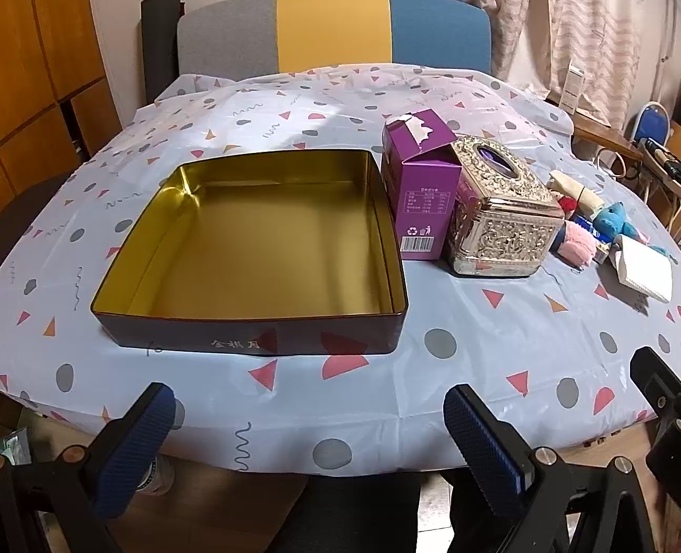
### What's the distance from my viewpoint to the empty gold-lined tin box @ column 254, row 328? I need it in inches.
9.2 inches

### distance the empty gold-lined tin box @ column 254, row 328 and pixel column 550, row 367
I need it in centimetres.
27.9 centimetres

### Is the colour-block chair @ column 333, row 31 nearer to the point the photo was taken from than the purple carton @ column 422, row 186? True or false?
false

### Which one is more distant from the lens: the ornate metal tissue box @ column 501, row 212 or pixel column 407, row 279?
pixel column 407, row 279

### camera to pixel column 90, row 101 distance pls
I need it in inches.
37.3 inches

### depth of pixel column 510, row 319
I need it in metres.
0.300 metres

